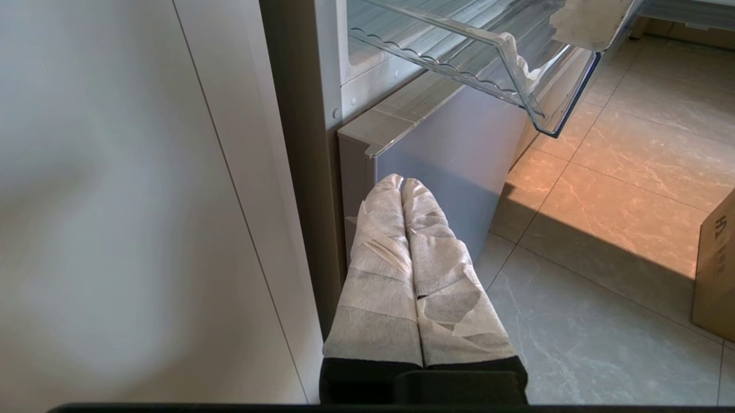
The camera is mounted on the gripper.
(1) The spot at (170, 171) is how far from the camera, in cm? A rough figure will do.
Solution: The spot at (170, 171) sits about 27 cm away.
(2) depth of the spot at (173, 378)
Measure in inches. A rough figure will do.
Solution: 15 in.
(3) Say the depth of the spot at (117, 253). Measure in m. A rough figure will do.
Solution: Roughly 0.26 m.
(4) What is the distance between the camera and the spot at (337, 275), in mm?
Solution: About 525 mm from the camera.
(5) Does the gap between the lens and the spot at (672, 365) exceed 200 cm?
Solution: Nope.
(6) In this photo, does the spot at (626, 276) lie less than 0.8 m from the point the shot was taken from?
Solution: Nope.
